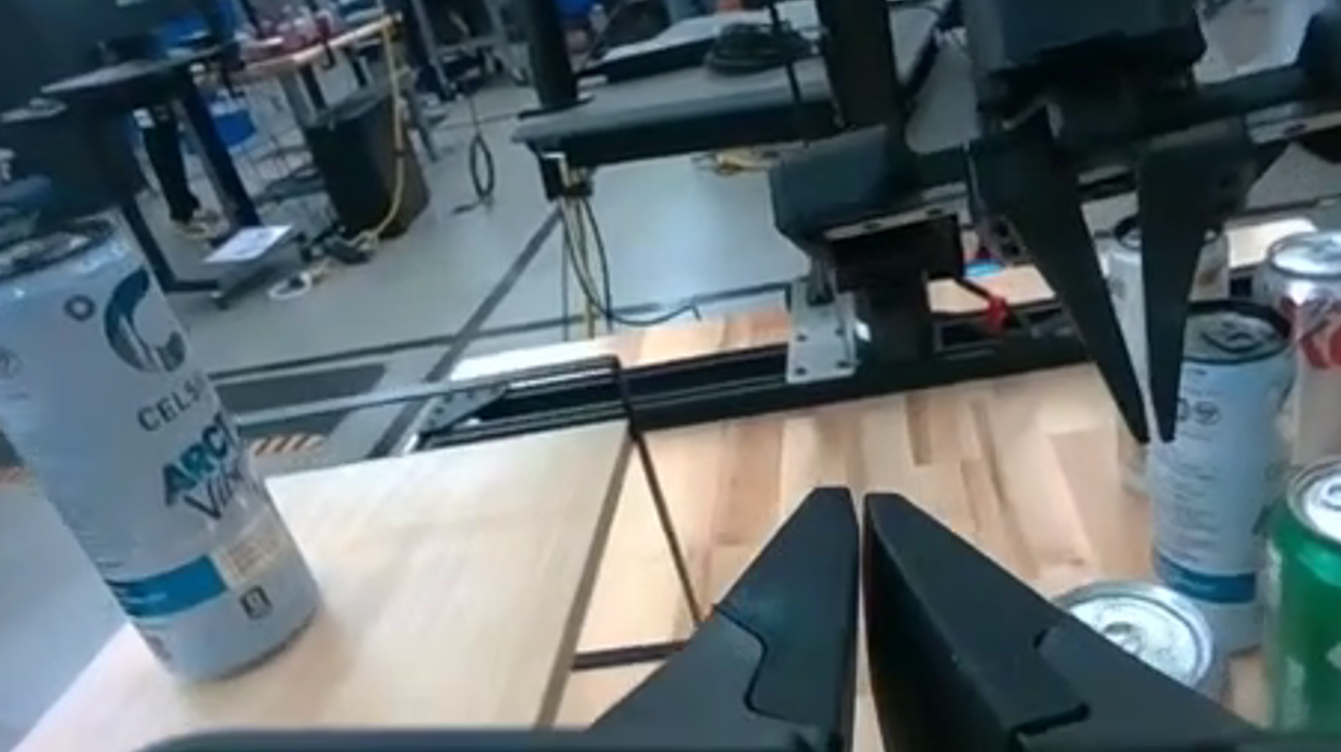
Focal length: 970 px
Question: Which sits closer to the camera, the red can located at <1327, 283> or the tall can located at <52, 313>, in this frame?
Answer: the tall can

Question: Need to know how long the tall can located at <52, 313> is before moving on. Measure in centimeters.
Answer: 15.5 centimeters

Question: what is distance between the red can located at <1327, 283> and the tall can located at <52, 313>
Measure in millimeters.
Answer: 538 millimeters

